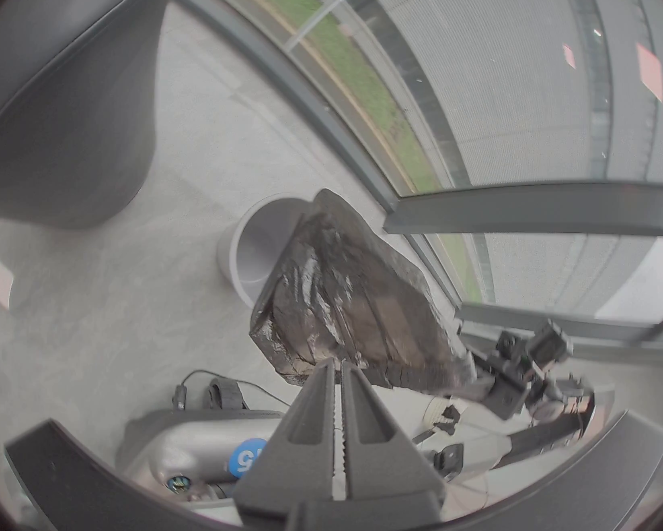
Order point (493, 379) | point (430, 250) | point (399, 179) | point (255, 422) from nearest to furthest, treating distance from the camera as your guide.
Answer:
point (493, 379) < point (255, 422) < point (399, 179) < point (430, 250)

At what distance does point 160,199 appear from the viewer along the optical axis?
37.7 centimetres

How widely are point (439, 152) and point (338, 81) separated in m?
0.404

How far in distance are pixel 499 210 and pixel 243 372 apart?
0.961 m

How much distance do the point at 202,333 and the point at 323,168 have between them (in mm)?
621

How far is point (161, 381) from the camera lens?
0.400 metres

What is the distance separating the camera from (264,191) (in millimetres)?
547

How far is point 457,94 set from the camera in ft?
1.288

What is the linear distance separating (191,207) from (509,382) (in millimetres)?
645

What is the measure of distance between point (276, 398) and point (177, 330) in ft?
1.298

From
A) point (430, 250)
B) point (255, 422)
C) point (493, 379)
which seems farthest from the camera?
point (430, 250)

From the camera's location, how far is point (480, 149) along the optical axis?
1.659 ft

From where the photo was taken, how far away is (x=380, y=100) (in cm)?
51.6

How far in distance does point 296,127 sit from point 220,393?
0.777 metres

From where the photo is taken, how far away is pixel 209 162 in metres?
0.437

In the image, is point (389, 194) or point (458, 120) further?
point (389, 194)

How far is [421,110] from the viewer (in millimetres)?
488

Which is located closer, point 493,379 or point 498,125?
point 493,379

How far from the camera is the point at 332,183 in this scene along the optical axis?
2.312ft

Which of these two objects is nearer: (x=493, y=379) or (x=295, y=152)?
(x=493, y=379)

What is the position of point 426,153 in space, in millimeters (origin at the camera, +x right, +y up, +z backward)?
(332, 386, -627)

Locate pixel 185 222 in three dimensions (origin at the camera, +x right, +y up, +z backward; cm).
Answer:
(-34.3, 9.7, -42.3)

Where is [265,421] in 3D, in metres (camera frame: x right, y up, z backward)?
(-0.139, -0.330, -0.372)
